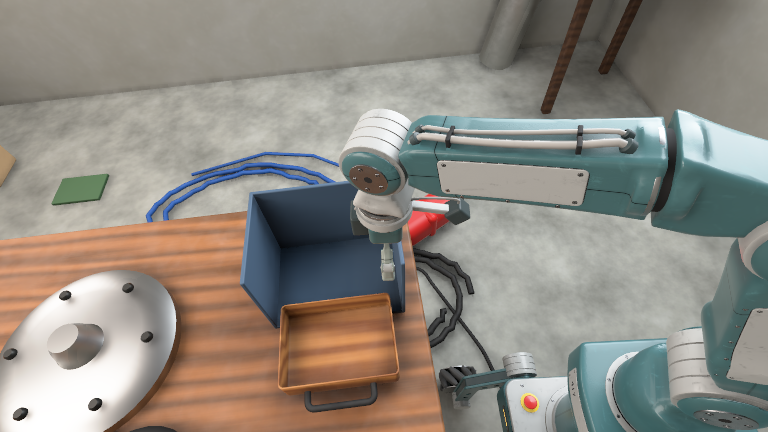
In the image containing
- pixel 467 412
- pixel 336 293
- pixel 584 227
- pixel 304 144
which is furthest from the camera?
pixel 304 144

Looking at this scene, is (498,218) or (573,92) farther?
(573,92)

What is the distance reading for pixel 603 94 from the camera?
7.922ft

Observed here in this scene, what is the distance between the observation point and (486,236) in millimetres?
1877

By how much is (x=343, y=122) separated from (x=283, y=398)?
1.86 m

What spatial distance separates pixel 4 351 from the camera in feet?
2.65

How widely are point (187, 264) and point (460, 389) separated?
939mm

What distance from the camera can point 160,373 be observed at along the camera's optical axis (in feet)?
2.54

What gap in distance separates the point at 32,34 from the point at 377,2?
6.587ft

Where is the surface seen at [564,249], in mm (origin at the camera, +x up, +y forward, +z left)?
(-154, 1817, -829)

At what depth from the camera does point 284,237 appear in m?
0.91

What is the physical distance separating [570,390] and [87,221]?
230.2cm

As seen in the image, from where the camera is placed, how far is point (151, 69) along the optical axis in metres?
2.54

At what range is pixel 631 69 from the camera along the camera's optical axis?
243.8cm

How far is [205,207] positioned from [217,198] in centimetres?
7.6

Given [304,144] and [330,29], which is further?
[330,29]

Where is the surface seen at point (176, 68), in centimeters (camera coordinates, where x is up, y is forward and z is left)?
(95.4, 255.9, 134.2)

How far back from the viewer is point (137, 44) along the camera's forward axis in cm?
240.4

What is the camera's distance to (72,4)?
2184 millimetres

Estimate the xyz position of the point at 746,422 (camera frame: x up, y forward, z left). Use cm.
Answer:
(-26.4, 50.6, -46.4)

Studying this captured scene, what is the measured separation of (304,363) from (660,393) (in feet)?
1.99

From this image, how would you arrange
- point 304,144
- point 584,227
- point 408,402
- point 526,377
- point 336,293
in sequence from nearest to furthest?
point 408,402 < point 336,293 < point 526,377 < point 584,227 < point 304,144
